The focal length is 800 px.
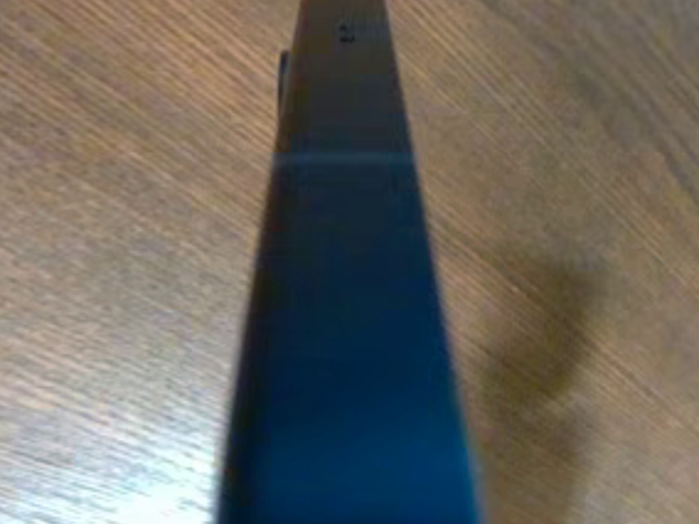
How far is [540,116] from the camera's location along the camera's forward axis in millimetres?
270

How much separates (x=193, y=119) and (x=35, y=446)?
0.329 feet

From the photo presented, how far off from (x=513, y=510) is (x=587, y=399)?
0.174ft

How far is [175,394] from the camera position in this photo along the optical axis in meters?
0.23

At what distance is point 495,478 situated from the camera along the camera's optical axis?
30.6 cm

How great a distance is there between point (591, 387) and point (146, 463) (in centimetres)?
17.7

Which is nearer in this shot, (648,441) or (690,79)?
(690,79)

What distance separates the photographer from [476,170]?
0.26m

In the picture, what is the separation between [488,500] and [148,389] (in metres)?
0.15

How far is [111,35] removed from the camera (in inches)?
7.92

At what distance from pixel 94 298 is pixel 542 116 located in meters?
0.15

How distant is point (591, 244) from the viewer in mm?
296

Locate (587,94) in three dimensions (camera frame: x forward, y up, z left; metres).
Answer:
(0.276, 0.057, -0.082)

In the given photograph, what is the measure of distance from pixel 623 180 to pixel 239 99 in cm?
15.1

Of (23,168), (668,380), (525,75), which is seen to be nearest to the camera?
(23,168)

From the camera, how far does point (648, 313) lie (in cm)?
32.1

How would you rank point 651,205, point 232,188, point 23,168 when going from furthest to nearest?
point 651,205
point 232,188
point 23,168

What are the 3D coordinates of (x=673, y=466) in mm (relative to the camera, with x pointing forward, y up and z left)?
(357, -92, -146)

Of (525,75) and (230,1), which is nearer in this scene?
(230,1)

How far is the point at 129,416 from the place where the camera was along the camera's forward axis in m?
0.23

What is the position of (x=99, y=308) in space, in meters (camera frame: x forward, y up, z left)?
(0.218, -0.013, 0.068)

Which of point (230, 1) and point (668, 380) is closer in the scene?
point (230, 1)

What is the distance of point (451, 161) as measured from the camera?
0.26m
